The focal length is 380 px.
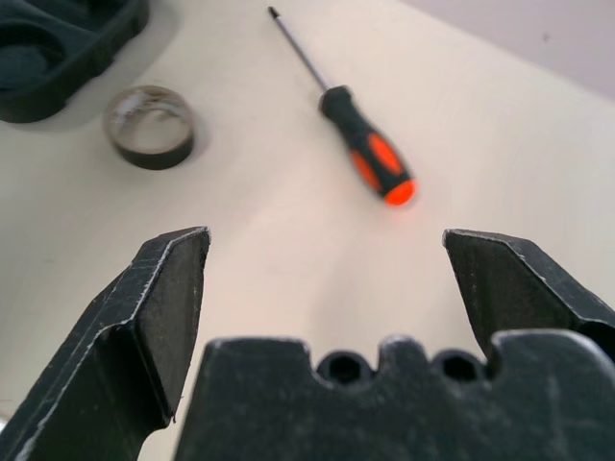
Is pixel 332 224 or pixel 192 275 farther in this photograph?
pixel 332 224

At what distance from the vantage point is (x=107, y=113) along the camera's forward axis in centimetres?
22.5

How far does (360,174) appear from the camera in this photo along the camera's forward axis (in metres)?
0.241

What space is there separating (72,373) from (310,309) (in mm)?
157

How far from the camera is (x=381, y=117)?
0.857 ft

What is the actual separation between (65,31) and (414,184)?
0.769 feet

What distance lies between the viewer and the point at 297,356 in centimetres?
5.3

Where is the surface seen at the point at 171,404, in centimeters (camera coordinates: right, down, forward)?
(-2.4, 3.2, 6.8)

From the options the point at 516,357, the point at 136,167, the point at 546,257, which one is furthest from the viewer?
the point at 136,167

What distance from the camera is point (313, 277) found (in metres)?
0.211

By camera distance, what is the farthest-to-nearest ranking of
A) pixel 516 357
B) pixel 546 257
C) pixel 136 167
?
pixel 136 167
pixel 546 257
pixel 516 357

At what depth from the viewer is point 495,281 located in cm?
8.0

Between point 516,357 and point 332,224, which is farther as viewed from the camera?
point 332,224

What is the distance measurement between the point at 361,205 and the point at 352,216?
0.034 feet

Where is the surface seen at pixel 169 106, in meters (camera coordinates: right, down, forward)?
(-0.082, -0.075, 0.234)

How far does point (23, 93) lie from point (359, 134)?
0.192 m

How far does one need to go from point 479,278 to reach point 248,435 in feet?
0.214

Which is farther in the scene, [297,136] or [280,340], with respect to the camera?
[297,136]

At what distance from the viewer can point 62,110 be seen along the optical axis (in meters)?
0.230

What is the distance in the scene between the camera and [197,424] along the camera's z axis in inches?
1.72

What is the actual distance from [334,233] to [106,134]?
0.148 metres

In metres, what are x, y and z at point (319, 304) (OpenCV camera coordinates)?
(0.009, 0.041, 0.204)

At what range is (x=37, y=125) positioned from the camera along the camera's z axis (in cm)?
22.3
